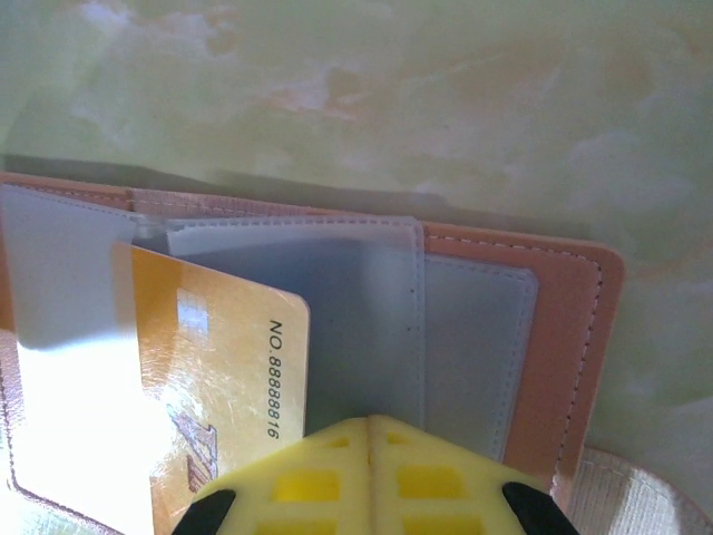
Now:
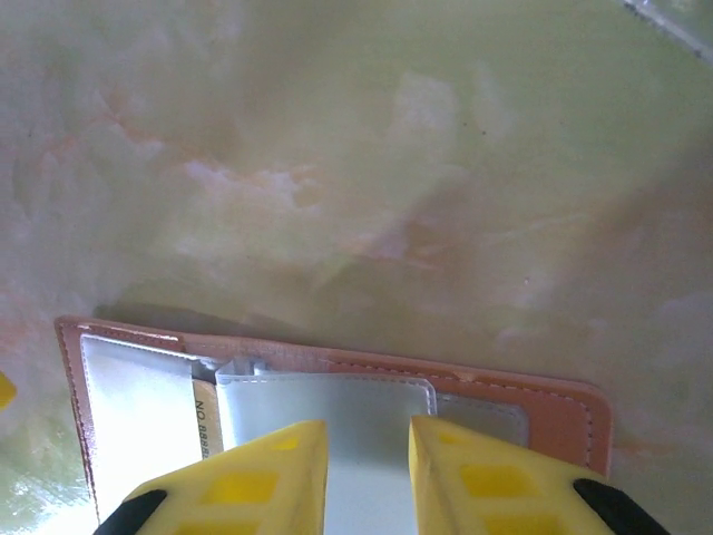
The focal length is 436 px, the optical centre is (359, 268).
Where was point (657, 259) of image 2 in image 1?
[569, 100]
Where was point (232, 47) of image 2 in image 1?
out of view
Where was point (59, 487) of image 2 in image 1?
out of view
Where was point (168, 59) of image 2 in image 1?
out of view
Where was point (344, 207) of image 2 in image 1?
[263, 54]
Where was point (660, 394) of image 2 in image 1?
[563, 238]
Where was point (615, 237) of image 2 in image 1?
[532, 79]
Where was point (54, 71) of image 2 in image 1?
out of view
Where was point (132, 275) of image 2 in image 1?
[18, 144]
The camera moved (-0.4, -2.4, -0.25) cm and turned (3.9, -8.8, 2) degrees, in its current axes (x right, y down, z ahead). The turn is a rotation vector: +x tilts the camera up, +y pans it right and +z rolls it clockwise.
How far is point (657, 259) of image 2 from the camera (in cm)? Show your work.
Same point in image 1: (569, 100)
Lens distortion: small
Without the rotation = (569, 100) rotated by (-3.9, 8.8, -2) degrees = (646, 111)
Parallax in y = 111 - 259 = -148 px
Pixels from centre = 111 - 268 = -157 px
Depth = (focal length × move down - pixels from centre × move ahead) / parallax = (436 × (-2.4) - (-157) × (-0.25)) / (-148) = (-1046.4 - 39.25) / (-148) = -1085.65 / (-148) = 7.3 cm
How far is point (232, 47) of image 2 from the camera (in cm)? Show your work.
Same point in image 1: out of view, so can't triangulate
Depth by eye ≈ 10.1 cm
